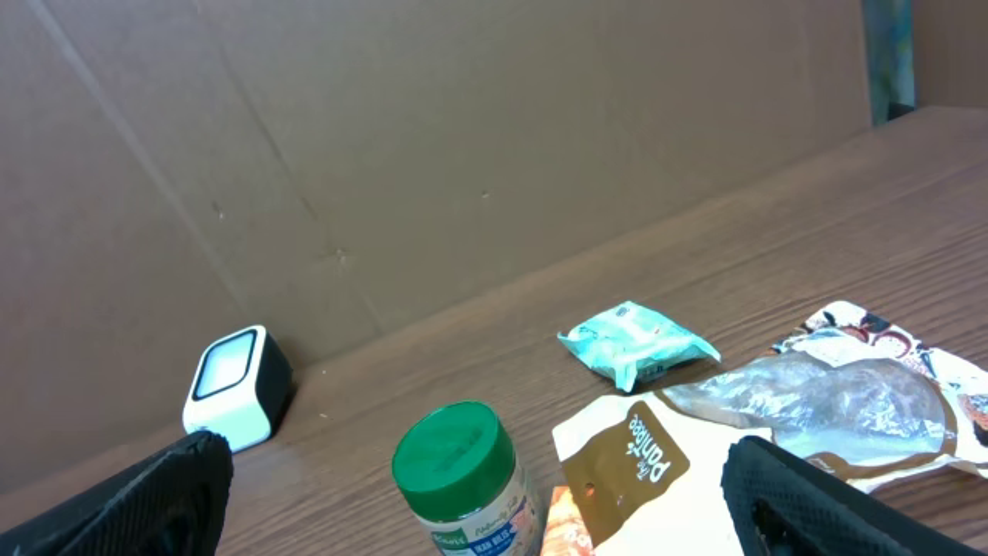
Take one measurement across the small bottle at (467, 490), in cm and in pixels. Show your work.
Physical size ≈ 6.1 cm
Edges: (417, 515), (521, 465)
Size in the image = √((521 - 417)² + (515 - 465)²) = 115 px
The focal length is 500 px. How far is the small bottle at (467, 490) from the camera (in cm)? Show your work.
Distance from the camera = focal length × physical size / size in the image = 500 × 6.1 / 115 = 26.5 cm
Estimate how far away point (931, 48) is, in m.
0.573
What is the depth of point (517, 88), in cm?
56.2
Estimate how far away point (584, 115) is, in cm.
57.7
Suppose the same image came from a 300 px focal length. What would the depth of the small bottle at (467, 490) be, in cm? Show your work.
Distance from the camera = focal length × physical size / size in the image = 300 × 6.1 / 115 = 15.9 cm
